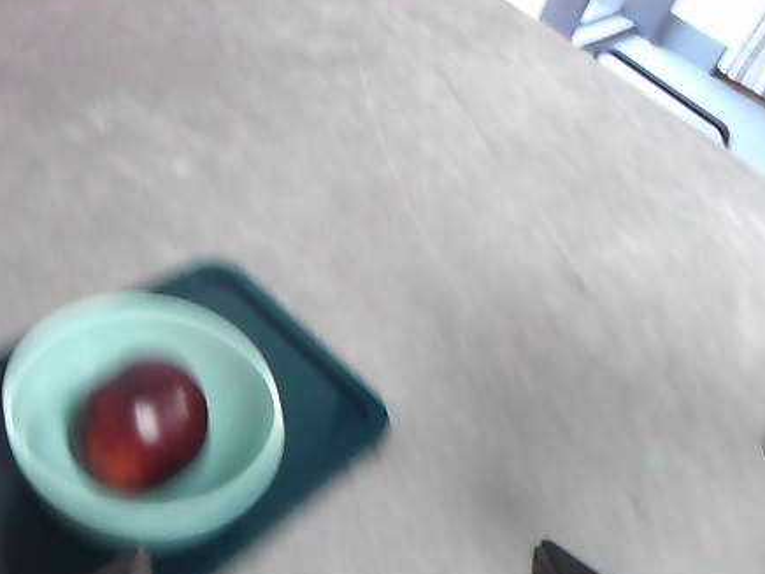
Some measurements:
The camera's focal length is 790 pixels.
How wide does the plum seen at (142, 423) measure?
1) 26 centimetres 2) 13 centimetres 3) 54 centimetres 4) 6 centimetres
4
How far is the bowl seen at (34, 413) from where the picture was taken?
1) 52 centimetres 2) 37 centimetres
2
